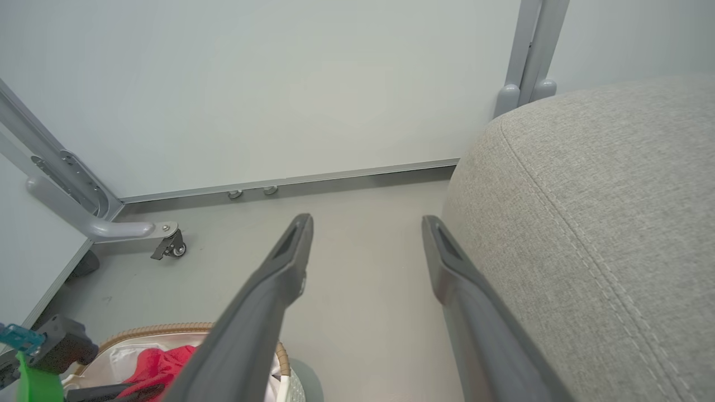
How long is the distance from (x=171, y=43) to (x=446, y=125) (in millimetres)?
520

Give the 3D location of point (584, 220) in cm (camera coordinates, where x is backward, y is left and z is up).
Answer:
(-16.8, -14.2, -1.2)

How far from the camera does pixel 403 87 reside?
0.509 meters

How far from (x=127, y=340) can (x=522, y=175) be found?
500mm

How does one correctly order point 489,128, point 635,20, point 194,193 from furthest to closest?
point 194,193
point 635,20
point 489,128

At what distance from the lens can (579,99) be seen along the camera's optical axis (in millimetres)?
241

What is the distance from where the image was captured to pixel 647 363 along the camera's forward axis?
0.389 ft

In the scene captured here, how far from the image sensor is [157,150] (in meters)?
0.600

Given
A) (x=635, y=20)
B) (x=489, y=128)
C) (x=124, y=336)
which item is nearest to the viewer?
(x=489, y=128)

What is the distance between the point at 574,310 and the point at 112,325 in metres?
0.752

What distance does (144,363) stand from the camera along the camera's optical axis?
1.086 ft

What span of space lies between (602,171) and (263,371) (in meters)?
0.227

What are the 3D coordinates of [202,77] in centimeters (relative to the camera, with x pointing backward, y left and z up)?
(-49.2, 28.1, 22.4)

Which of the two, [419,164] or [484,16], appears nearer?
[484,16]

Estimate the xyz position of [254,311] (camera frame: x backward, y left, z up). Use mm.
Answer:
(-69, 26, -28)

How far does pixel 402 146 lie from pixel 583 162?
1.379ft

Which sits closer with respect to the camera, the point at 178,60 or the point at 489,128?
the point at 489,128

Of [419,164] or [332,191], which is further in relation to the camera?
[332,191]

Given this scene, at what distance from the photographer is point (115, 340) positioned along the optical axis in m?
0.348

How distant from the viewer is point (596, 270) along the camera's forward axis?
151mm

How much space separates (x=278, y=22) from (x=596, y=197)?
47.6cm

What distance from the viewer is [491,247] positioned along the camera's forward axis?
0.224 meters

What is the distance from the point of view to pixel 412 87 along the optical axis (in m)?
0.509
